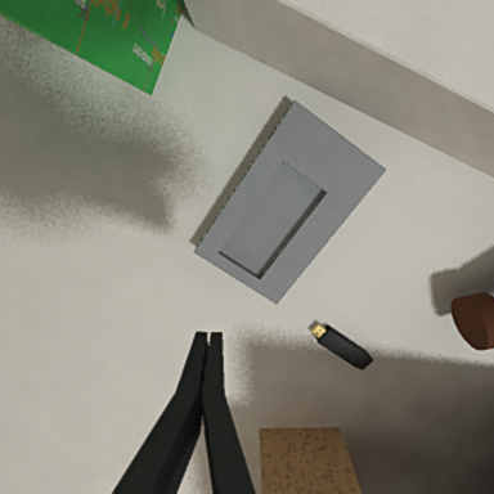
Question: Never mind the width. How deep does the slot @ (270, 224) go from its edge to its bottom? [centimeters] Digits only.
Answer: 0.5

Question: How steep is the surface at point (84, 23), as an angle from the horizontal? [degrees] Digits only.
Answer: 90

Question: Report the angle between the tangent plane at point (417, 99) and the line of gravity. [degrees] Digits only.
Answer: 0

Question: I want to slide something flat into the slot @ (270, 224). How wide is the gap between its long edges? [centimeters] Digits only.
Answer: 3.0

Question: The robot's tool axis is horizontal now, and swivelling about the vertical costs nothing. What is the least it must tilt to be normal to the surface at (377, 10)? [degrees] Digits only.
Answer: 90

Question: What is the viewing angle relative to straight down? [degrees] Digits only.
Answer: 18

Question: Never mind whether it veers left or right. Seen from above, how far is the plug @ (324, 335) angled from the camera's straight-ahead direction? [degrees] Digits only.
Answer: 54

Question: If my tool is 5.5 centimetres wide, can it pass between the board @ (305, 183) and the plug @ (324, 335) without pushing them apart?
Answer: No.

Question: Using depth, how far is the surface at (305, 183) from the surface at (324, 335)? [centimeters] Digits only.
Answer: 9.9

